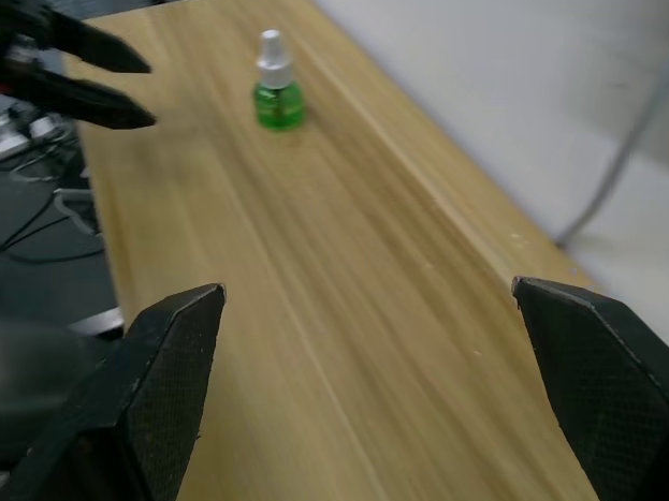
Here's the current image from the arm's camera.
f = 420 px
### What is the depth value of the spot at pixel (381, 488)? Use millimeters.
I'd say 214 mm.

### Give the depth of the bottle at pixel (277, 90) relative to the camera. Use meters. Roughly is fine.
Its depth is about 0.34 m.

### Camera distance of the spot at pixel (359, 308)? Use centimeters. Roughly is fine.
I'd say 27 cm.

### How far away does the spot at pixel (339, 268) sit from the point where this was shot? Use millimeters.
Its depth is about 291 mm.

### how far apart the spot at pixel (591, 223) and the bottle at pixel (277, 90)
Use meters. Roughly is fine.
That's roughly 0.25 m.

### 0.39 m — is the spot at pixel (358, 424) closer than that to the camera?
yes

